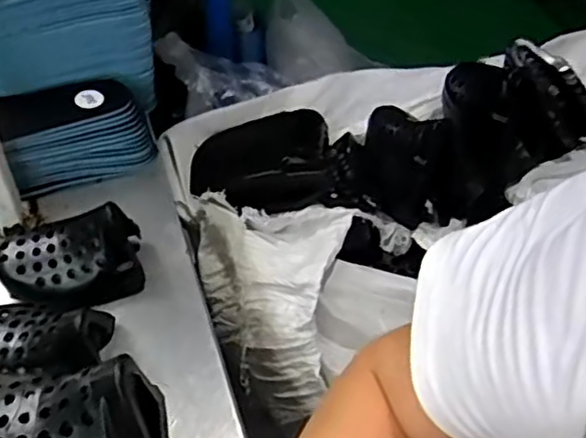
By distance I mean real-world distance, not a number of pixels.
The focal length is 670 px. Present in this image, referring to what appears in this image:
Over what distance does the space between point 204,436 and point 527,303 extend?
0.334 metres

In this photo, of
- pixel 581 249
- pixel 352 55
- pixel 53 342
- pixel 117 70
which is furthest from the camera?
pixel 352 55

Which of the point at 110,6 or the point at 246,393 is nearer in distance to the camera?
the point at 110,6

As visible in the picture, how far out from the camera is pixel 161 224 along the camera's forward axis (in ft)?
2.128

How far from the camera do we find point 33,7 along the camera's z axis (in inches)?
22.84

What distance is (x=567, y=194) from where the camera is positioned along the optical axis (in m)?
0.283

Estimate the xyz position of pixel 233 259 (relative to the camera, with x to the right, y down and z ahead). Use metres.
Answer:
(-0.066, 0.045, 0.742)

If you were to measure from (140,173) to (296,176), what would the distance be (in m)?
0.183

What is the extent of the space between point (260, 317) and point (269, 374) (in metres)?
0.064

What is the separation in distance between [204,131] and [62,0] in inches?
12.10

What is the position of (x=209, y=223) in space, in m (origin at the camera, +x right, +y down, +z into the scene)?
(-0.095, 0.005, 0.760)

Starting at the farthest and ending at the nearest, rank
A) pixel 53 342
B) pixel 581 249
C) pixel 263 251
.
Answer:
pixel 263 251 → pixel 53 342 → pixel 581 249

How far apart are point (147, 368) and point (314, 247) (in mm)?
264

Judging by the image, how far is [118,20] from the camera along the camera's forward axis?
25.04 inches

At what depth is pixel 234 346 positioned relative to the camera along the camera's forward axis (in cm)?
75.5

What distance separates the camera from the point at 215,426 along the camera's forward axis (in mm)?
525

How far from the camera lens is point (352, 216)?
0.760 m

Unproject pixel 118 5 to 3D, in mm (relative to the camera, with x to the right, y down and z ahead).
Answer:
(-164, -201, 630)

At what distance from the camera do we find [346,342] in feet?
2.495

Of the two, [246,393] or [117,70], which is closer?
[117,70]

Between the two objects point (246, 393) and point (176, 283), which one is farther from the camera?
point (246, 393)

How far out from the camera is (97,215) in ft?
1.860

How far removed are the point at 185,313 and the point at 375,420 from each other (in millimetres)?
289
